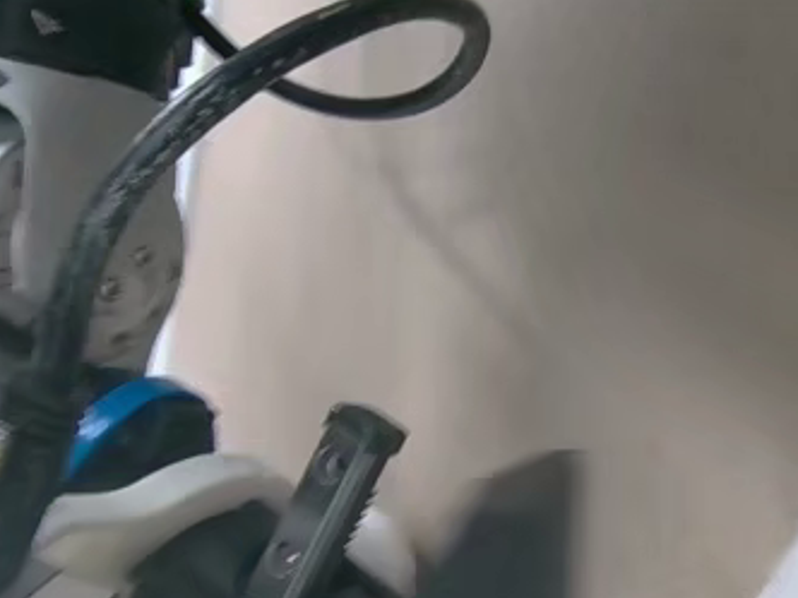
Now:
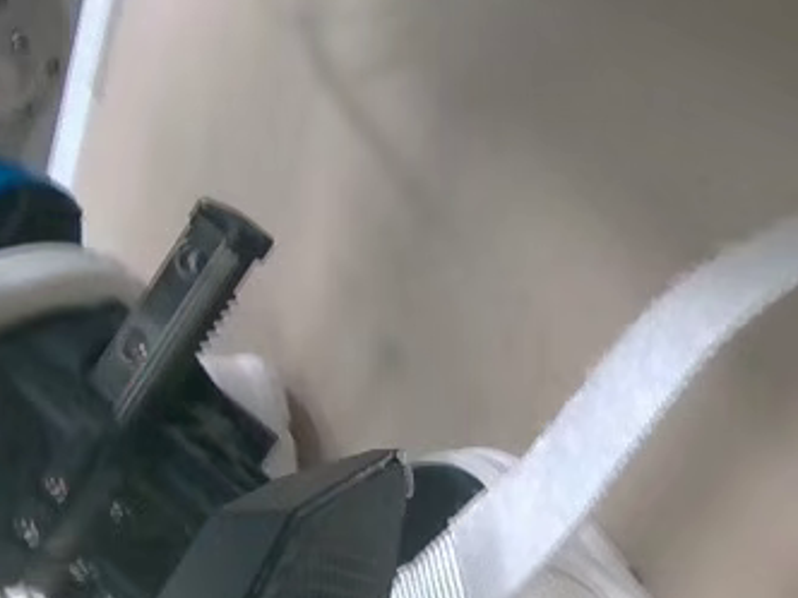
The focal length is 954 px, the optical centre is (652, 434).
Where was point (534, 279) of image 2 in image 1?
[665, 419]
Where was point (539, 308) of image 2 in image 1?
[675, 449]
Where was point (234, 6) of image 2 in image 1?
[314, 161]
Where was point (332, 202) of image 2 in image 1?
[437, 348]
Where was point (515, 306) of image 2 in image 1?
[647, 447]
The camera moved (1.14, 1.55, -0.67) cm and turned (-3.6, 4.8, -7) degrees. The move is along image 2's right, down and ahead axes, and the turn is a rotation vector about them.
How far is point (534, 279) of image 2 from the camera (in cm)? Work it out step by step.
Same point in image 1: (665, 419)
Lens distortion: small
Without the rotation = (665, 419) rotated by (3.6, -4.8, 7) degrees = (590, 356)
Disparity in y = 356 - 279 = 77 px
Pixels from centre = 356 - 434 = -78 px
Depth = (focal length * move down - pixels from centre * move ahead) / disparity = (954 * 1.55 - (-78) * (-0.67)) / 77 = (1478.7 - 52.26) / 77 = 1426.44 / 77 = 18.5 cm
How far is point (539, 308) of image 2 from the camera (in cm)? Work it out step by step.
Same point in image 1: (675, 449)
Lens distortion: small
Without the rotation = (675, 449) rotated by (3.6, -4.8, 7) degrees = (597, 387)
Disparity in y = 387 - 308 = 79 px
Pixels from centre = 387 - 434 = -47 px
Depth = (focal length * move down - pixels from centre * move ahead) / disparity = (954 * 1.55 - (-47) * (-0.67)) / 79 = (1478.7 - 31.49) / 79 = 1447.21 / 79 = 18.3 cm
